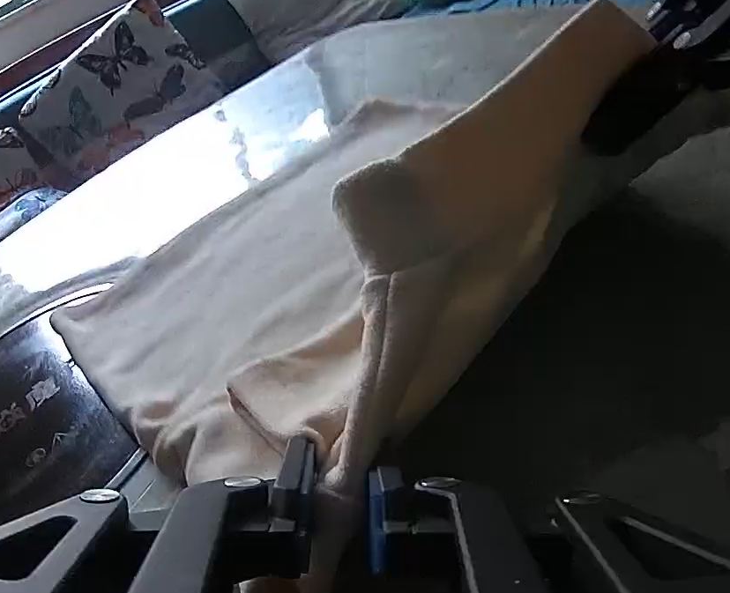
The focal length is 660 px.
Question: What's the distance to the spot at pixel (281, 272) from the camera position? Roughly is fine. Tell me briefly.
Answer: Approximately 324 millimeters.

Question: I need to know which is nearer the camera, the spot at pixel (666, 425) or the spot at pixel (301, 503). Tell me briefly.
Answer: The spot at pixel (301, 503).

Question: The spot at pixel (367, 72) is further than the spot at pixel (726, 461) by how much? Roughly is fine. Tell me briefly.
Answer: by 422 millimeters

